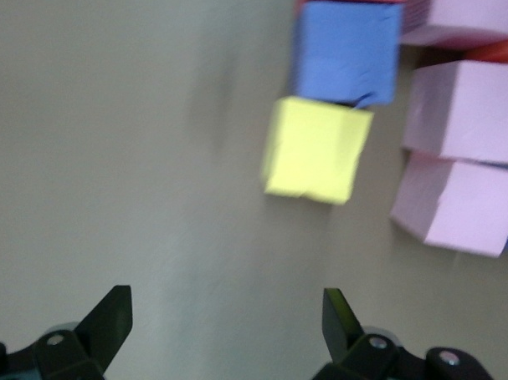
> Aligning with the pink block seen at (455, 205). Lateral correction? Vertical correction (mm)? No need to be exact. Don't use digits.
One hundred fifty-seven millimetres to the right; forty-one millimetres up.
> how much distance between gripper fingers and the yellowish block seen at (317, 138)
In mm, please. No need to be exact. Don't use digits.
One hundred fourteen millimetres.
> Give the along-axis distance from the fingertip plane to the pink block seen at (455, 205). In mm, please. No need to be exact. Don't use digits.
Sixty-seven millimetres.
